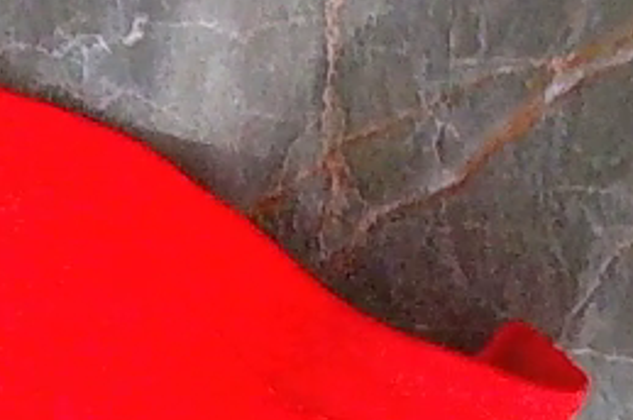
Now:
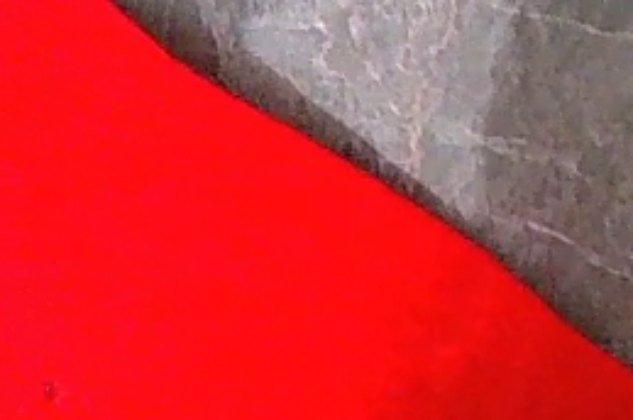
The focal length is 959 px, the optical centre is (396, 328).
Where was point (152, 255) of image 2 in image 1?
out of view
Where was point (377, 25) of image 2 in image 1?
out of view
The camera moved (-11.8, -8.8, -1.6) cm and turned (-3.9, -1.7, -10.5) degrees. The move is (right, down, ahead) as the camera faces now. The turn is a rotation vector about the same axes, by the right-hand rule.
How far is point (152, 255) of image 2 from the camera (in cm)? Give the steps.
In image 1: out of view, so can't triangulate
Depth by eye ≈ 13.5 cm
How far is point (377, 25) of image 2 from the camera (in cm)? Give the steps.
In image 1: out of view, so can't triangulate
Depth by eye ≈ 11.8 cm
